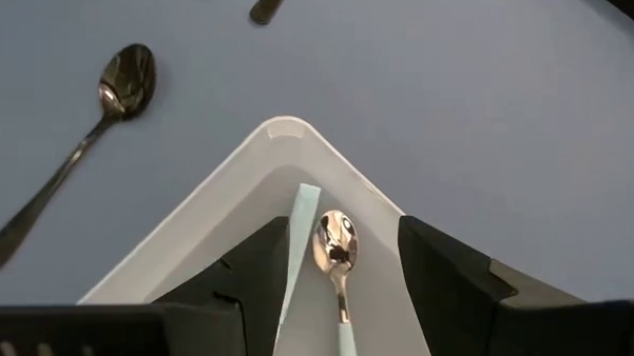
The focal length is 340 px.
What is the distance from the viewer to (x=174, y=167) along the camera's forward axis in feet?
0.77

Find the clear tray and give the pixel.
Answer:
[285,136]

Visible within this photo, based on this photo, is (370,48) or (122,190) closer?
(122,190)

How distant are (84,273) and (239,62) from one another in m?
0.17

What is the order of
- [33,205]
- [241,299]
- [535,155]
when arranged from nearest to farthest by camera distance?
[241,299]
[33,205]
[535,155]

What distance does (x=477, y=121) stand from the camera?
0.25m

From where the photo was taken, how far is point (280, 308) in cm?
9.4

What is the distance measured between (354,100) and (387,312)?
148 mm

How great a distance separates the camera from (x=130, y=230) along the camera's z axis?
0.736 ft

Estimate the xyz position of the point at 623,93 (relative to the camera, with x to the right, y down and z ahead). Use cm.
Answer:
(24.3, -6.7, 26.7)

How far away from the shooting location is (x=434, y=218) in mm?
237

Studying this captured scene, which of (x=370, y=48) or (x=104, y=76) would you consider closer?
(x=104, y=76)

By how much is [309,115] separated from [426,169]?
0.09 metres

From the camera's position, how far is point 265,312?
73 mm

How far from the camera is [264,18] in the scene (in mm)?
261

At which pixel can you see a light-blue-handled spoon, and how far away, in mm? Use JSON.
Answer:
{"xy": [335, 246], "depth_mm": 217}

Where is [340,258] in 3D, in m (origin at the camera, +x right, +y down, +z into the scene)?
(0.015, 0.051, 0.218)

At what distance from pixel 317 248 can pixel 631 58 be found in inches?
11.70

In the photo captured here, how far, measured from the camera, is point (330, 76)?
0.26 metres
